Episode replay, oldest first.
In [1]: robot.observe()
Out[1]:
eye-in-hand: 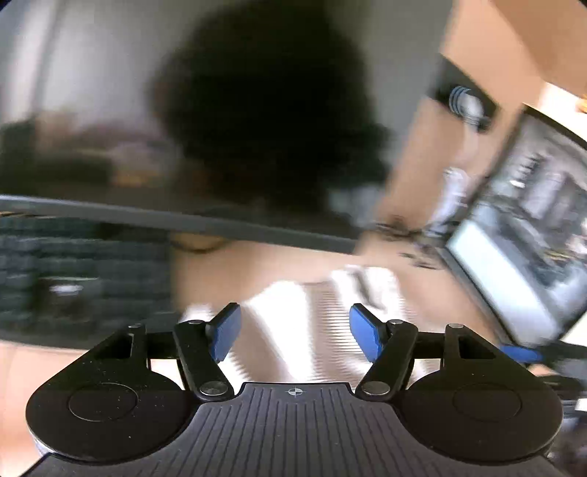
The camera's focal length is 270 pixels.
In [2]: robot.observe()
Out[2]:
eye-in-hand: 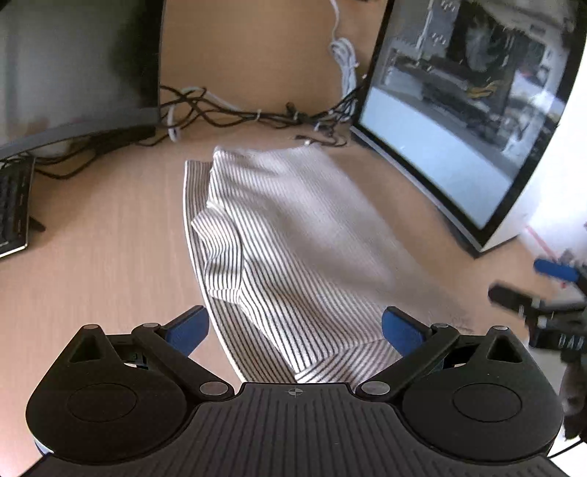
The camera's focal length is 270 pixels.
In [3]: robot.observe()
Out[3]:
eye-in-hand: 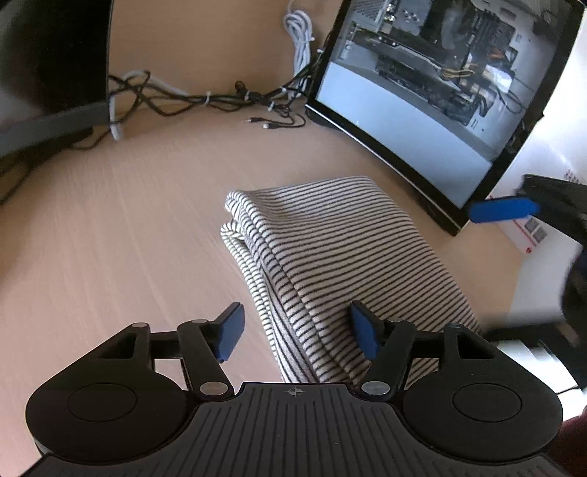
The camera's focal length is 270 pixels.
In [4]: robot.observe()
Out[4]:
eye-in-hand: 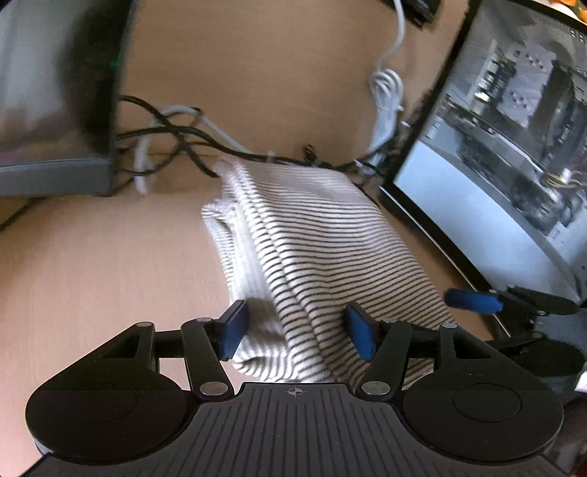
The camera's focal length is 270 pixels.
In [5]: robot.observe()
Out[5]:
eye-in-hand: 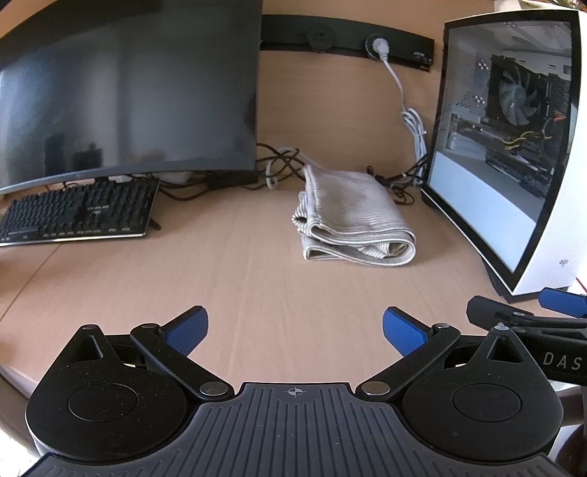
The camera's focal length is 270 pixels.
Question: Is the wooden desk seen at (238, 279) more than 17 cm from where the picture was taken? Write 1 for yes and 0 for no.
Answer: 1

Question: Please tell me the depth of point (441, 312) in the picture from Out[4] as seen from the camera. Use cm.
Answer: about 16.2 cm

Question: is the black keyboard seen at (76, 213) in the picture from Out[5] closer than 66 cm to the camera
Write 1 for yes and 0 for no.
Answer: 1

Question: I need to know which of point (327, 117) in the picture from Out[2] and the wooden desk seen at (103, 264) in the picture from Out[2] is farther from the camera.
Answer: point (327, 117) in the picture from Out[2]

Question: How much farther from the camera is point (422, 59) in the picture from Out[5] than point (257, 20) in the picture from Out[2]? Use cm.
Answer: 11.0 cm

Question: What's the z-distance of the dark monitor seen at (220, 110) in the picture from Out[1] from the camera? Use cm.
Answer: about 17.5 cm

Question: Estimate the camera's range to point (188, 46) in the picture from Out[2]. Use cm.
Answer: about 33.5 cm

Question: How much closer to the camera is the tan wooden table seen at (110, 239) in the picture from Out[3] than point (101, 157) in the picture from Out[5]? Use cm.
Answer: 18.3 cm

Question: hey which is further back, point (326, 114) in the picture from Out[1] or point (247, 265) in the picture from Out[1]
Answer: point (247, 265) in the picture from Out[1]

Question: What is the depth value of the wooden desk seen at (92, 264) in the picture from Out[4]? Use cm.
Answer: about 15.7 cm

